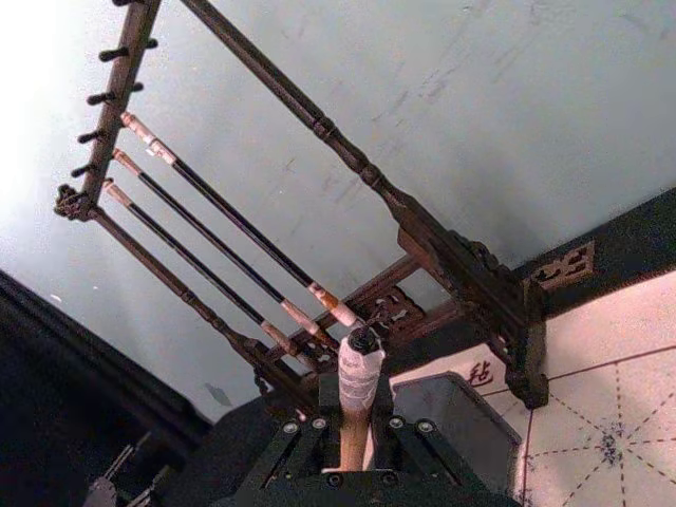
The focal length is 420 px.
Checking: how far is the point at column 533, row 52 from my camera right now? approx. 28 centimetres
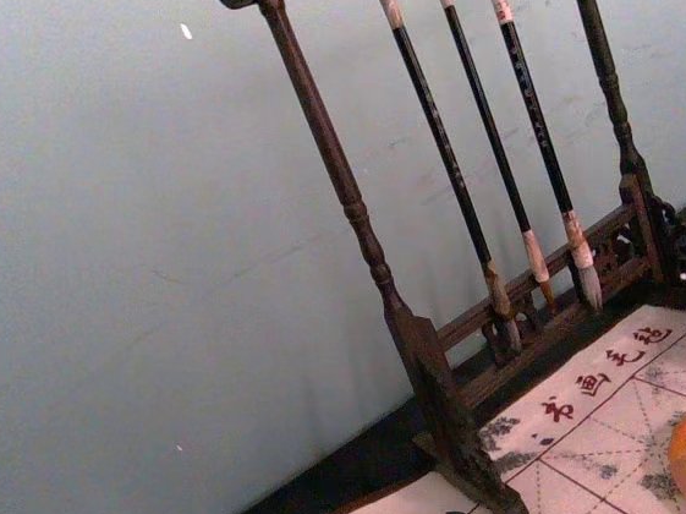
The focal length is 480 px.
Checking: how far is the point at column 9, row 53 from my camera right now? approx. 29 centimetres
